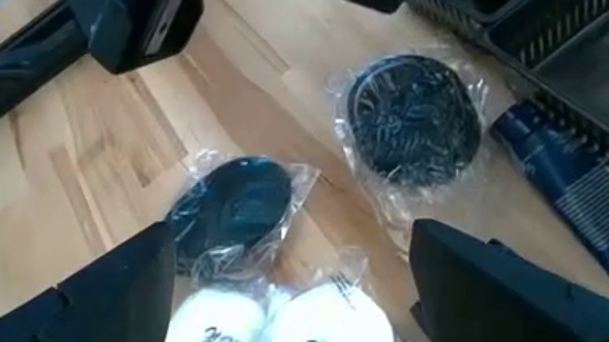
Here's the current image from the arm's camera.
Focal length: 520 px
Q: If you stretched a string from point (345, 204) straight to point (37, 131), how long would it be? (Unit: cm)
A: 29.3
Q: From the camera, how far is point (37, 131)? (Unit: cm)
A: 43.9
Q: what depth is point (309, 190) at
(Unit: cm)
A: 33.3
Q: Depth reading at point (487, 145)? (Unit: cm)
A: 31.3
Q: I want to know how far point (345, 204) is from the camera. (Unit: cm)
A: 32.2
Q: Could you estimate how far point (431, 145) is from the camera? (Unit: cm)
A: 31.8
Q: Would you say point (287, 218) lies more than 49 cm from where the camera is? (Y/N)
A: N
